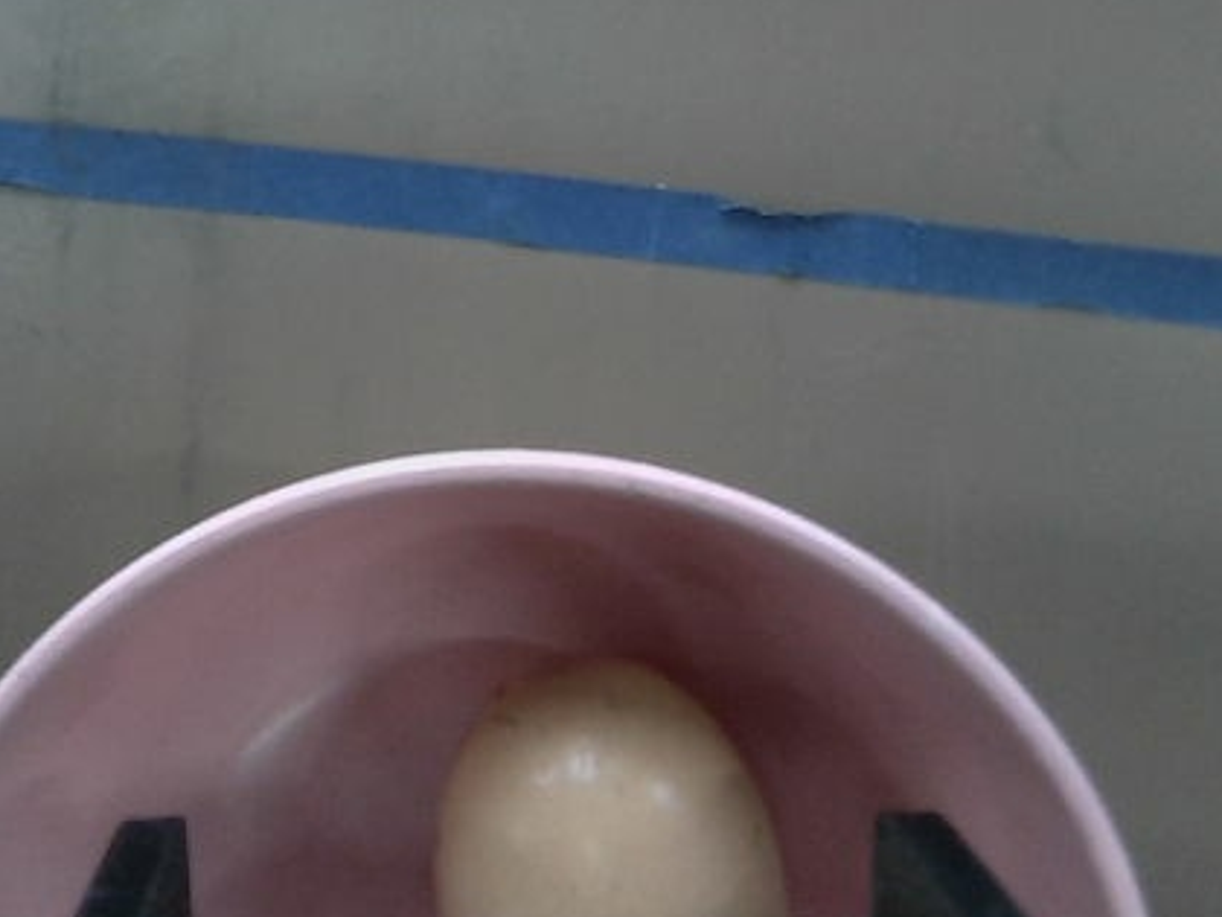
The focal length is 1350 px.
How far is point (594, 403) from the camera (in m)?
0.188
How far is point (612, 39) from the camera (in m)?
0.186
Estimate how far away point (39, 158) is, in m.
0.190
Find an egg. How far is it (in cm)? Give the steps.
Position in the image: (603, 866)
Edge pixels: (434, 867), (781, 867)
Size in the image = 781 − 434 = 347 px
True size ≈ 4.2 cm
Distance = focal length × true size / size in the image = 1350 × 4.2 / 347 = 16.3 cm
